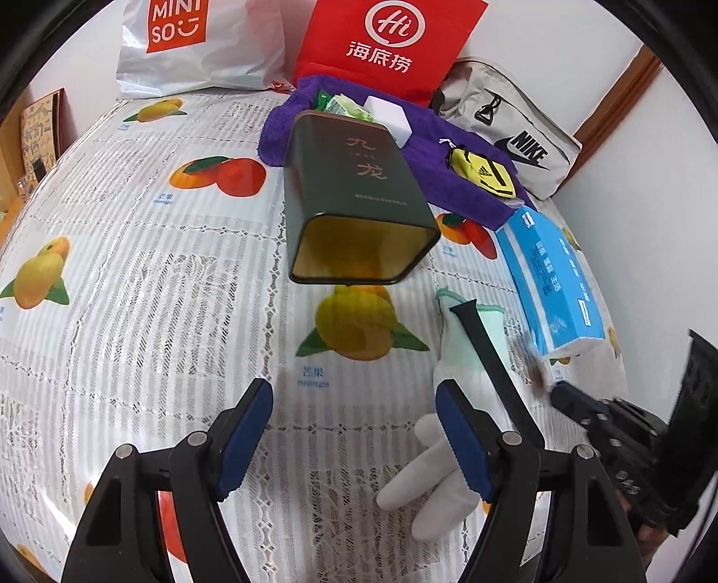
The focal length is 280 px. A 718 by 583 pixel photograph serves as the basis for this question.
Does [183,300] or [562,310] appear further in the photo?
[562,310]

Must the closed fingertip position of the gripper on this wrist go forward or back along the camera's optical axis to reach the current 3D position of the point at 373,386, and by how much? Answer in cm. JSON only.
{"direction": "forward", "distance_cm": 2.4}

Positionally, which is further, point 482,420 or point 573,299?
point 573,299

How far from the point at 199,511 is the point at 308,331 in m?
0.120

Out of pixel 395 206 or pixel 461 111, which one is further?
pixel 461 111

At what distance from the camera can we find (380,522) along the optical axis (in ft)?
0.389

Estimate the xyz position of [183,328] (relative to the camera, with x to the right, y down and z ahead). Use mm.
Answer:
(-94, 9, 130)

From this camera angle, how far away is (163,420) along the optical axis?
10.6 cm

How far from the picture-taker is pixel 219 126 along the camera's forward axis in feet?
0.710

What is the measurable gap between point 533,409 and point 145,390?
11.04 inches

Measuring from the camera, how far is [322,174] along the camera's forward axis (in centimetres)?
13.2

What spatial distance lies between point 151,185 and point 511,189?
0.426 metres

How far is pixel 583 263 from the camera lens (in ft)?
1.366

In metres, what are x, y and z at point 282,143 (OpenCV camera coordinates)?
(-0.061, -0.142, 0.195)

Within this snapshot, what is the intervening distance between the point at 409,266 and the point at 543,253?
6.24 inches

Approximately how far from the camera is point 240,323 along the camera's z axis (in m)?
0.145

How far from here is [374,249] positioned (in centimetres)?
15.3

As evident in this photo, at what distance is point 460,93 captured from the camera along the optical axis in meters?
0.336

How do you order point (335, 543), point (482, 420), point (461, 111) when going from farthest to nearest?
1. point (461, 111)
2. point (335, 543)
3. point (482, 420)

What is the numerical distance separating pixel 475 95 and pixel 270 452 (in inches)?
21.52

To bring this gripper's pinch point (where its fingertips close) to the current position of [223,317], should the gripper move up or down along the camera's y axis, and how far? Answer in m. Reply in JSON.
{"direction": "up", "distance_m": 0.031}

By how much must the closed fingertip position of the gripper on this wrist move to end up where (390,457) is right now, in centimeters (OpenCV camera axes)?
(2.0, 4.7, 0.8)

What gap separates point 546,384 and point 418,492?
0.592 feet

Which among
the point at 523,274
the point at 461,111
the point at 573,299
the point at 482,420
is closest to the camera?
the point at 482,420

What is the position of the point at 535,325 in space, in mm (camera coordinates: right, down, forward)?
(177, 14, 228)

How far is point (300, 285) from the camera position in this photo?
17.0cm

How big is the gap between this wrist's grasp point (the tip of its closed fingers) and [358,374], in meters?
0.025
